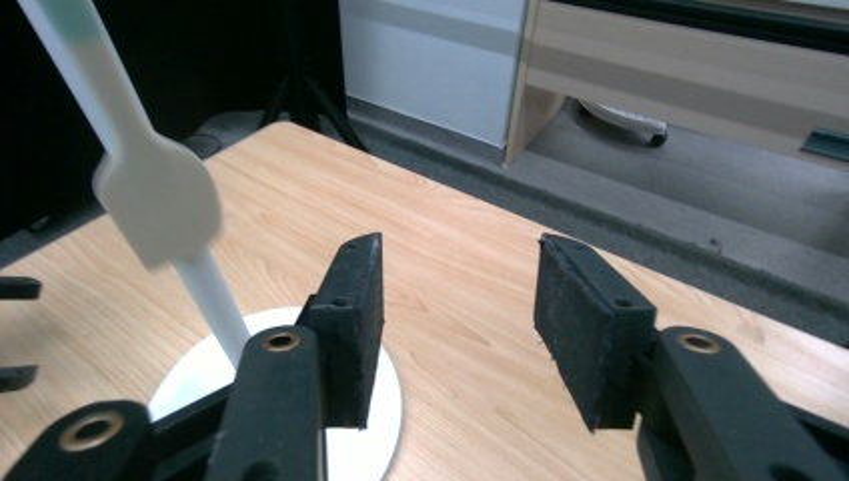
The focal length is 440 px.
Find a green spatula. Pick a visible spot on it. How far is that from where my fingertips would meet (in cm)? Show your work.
Where the fingertips would meet: pixel (458, 265), depth ≈ 11.2 cm
Green spatula: pixel (155, 189), depth ≈ 18.8 cm
Forward = object depth − fingertip depth = 18.8 − 11.2 = 7.6 cm
Right of the fingertips ≈ -12.5 cm
Down from the fingertips ≈ -2.9 cm
Total distance = √(forward² + right² + down²) = √(7.6² + (-12.5)² + (-2.9)²) = 14.9 cm
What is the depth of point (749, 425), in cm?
5.1
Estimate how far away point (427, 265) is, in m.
0.485
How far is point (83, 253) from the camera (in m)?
0.491
